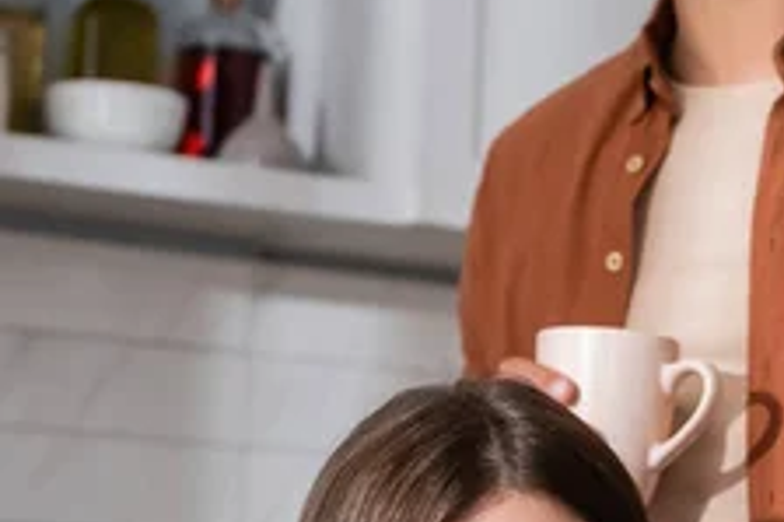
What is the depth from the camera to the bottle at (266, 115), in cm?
289.8
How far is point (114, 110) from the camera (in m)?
2.795
